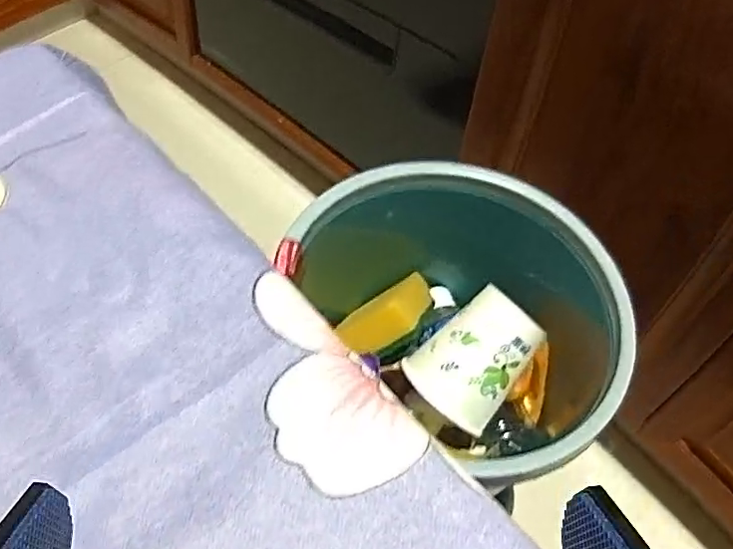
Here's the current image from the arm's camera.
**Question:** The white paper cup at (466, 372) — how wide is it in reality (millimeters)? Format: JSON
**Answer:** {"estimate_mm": 58}

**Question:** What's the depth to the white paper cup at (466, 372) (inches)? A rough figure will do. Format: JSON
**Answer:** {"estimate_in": 15}

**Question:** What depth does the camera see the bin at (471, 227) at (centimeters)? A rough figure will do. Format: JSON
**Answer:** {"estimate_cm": 46}

